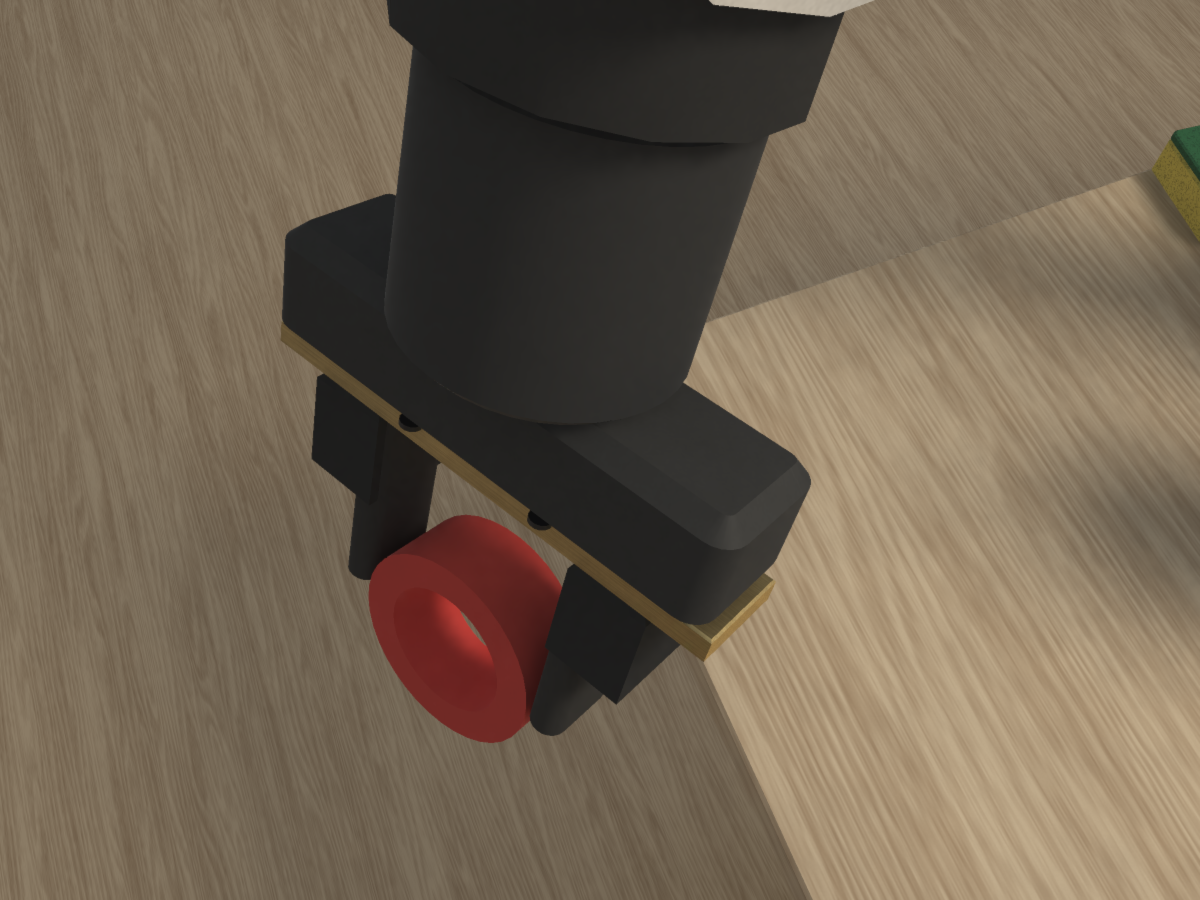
Compute the depth of the surface at (224, 606) in camera coordinates. 140 cm.
Compute the depth of the surface at (1190, 212) in camera coordinates. 65 cm.
Compute the depth of the surface at (1136, 169) in camera coordinates. 172 cm.
